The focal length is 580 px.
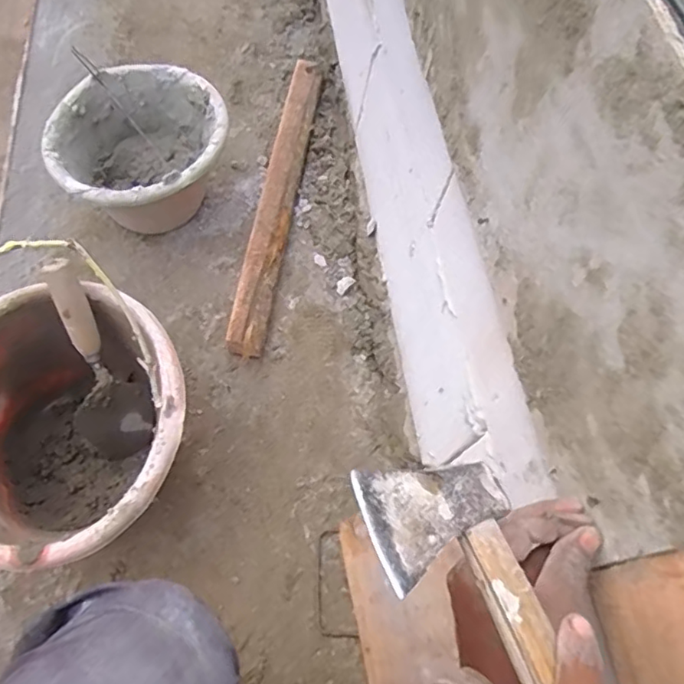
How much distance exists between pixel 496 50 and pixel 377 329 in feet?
1.45

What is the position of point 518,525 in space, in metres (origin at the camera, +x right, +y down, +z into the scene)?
(0.112, 0.118, 0.390)

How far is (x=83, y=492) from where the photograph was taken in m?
0.70

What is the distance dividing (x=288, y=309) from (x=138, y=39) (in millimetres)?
677

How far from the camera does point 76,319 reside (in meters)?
0.63

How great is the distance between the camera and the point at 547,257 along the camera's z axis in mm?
429

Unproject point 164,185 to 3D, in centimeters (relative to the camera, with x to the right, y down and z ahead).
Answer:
(-24.3, -21.3, 76.9)

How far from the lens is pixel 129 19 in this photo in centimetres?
113.0

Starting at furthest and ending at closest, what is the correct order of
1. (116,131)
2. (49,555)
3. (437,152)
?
(116,131) → (437,152) → (49,555)

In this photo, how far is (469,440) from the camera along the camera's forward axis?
1.996 feet

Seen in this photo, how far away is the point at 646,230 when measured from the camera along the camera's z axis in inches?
12.99

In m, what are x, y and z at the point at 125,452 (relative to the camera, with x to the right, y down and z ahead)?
(-0.281, 0.142, 0.730)

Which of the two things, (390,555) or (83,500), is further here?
(83,500)

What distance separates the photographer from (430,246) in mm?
689

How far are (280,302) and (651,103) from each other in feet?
2.07

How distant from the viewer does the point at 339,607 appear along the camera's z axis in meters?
0.71

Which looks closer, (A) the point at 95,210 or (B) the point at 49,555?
(B) the point at 49,555

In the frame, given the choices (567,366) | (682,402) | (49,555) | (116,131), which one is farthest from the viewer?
(116,131)

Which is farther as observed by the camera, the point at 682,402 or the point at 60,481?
the point at 60,481

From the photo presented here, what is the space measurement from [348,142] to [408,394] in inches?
19.17

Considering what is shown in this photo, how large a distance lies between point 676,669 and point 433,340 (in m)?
0.41

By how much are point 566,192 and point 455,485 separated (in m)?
0.21

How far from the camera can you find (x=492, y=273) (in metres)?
0.53
